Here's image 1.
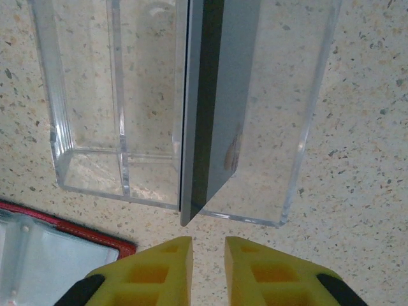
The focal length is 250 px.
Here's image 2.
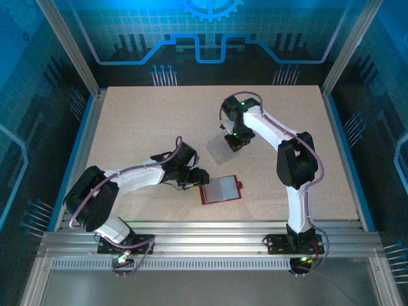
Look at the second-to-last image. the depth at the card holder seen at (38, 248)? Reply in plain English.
From where the picture was taken, the card holder seen at (38, 248) is about 17.8 centimeters away.
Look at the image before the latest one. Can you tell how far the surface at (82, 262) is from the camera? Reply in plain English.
Relative to the camera, the surface at (82, 262) sits at a depth of 18.3 centimeters.
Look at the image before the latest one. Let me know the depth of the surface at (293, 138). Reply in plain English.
Along the camera's viewing axis, the surface at (293, 138) is 15.2 centimeters out.
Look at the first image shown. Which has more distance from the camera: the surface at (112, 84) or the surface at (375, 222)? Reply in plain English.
Between the surface at (375, 222) and the surface at (112, 84), the more distant from the lens is the surface at (375, 222).
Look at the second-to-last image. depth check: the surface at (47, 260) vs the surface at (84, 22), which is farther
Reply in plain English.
Of the surface at (47, 260) and the surface at (84, 22), the camera is farther from the surface at (47, 260).
